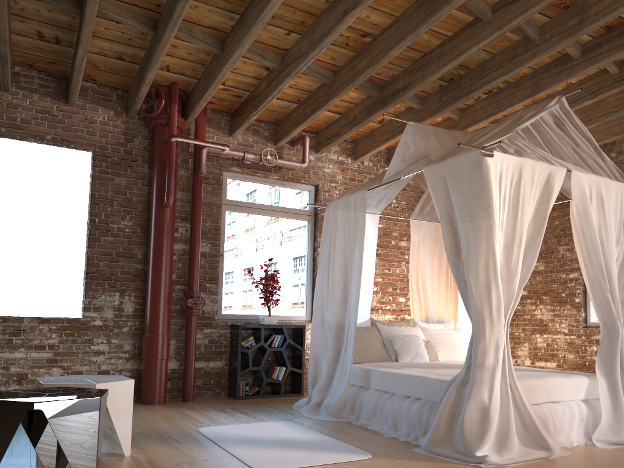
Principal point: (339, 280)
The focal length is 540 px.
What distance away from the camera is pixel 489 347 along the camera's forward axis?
3628 millimetres

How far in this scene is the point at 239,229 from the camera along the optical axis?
6.56 meters

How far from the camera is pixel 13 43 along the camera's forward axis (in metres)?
4.97

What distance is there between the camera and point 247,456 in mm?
3485

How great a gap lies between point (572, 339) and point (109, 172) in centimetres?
595

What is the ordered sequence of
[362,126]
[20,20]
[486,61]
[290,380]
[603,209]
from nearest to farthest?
[603,209] → [20,20] → [486,61] → [362,126] → [290,380]

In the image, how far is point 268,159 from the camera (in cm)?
622

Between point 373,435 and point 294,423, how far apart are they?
0.76 meters

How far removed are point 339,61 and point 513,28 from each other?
1719 mm

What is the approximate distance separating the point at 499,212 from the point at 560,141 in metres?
1.31

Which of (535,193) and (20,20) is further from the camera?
(20,20)

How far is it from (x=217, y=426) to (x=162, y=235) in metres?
2.29

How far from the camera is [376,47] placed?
191 inches

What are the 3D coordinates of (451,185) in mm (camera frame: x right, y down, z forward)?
(823, -698, 3949)

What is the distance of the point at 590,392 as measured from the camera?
4.33m

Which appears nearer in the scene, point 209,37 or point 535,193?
point 535,193

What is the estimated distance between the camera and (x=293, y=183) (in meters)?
6.95

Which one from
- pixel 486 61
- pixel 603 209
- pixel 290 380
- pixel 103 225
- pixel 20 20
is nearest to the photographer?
pixel 603 209

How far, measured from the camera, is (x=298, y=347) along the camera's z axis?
6441 mm

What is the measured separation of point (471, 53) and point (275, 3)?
178 cm

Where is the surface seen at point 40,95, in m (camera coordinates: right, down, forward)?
(-3.04, -1.88, 5.47)

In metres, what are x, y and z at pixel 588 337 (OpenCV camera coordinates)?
(3.16, 0.72, 6.79)

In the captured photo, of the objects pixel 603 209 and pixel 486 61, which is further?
pixel 486 61
